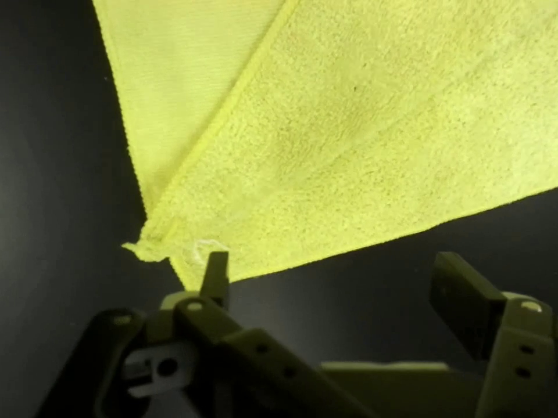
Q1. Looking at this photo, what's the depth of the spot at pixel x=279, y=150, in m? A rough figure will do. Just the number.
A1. 0.23

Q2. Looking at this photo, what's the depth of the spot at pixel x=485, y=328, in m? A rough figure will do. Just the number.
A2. 0.13

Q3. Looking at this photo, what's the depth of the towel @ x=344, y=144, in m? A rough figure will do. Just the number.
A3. 0.23

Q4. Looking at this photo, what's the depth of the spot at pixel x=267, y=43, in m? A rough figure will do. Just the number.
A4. 0.21

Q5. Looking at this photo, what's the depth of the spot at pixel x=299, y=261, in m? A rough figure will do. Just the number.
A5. 0.24

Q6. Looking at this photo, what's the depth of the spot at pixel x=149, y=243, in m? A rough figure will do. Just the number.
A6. 0.23

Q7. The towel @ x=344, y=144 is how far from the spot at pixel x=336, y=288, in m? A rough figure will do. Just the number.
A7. 0.09

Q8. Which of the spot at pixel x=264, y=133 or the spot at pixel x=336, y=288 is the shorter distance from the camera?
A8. spot at pixel x=264, y=133

